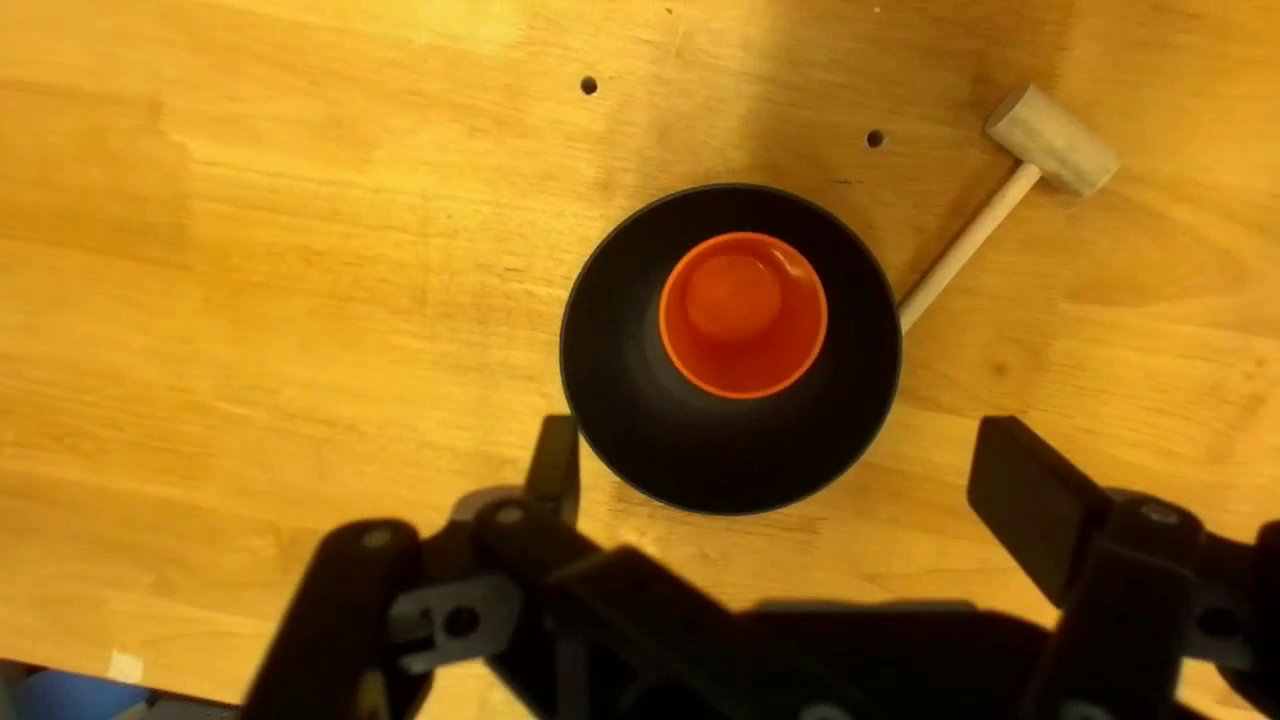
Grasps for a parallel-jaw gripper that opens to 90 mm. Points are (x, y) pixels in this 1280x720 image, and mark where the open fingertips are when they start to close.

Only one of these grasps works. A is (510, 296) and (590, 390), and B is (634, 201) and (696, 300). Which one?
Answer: B

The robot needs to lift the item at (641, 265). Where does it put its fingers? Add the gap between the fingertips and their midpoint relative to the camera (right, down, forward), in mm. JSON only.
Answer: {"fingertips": [[673, 398], [738, 321]], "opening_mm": 60, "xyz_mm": [37, -1, 431]}

